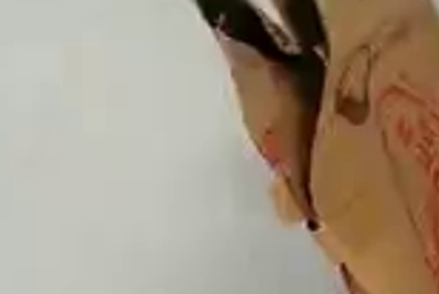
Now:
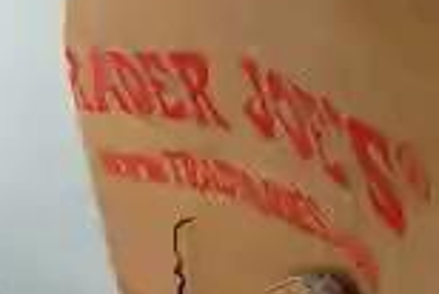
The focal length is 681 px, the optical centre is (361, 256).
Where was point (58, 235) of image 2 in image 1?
out of view
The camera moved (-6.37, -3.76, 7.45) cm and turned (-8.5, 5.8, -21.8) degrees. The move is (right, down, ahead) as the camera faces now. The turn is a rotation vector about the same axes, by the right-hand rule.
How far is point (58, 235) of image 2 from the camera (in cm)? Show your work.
Same point in image 1: out of view, so can't triangulate
Depth by eye ≈ 57.9 cm
